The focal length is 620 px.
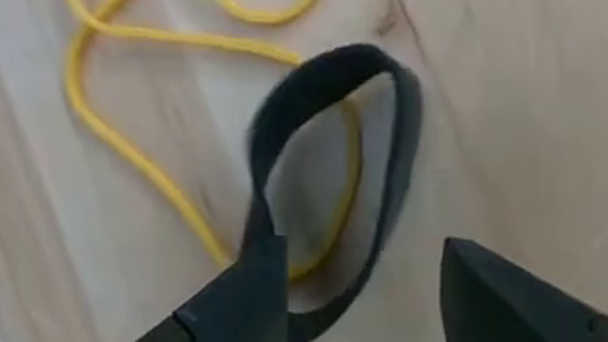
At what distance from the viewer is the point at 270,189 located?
123 mm

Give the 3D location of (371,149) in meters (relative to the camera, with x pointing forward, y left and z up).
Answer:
(0.117, -0.013, 0.004)

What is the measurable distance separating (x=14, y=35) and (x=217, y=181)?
0.062m

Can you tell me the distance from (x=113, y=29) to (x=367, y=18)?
0.056 meters

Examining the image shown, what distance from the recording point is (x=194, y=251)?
0.425 ft

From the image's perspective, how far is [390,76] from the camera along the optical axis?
0.381 feet

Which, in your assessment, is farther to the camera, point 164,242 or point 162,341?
point 164,242

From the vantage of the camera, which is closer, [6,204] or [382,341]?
[382,341]

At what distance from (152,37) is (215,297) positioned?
71 mm

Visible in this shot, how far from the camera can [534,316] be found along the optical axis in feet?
0.246

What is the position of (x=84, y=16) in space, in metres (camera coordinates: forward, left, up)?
(0.138, 0.049, 0.034)

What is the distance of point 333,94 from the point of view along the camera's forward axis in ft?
0.386

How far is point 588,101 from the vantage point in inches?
4.19

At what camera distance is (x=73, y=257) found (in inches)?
5.47

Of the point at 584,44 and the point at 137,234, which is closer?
the point at 584,44

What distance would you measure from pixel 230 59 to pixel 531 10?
59mm

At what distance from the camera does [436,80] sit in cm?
11.4

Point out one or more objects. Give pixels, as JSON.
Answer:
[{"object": "dark band", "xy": [350, 67]}]
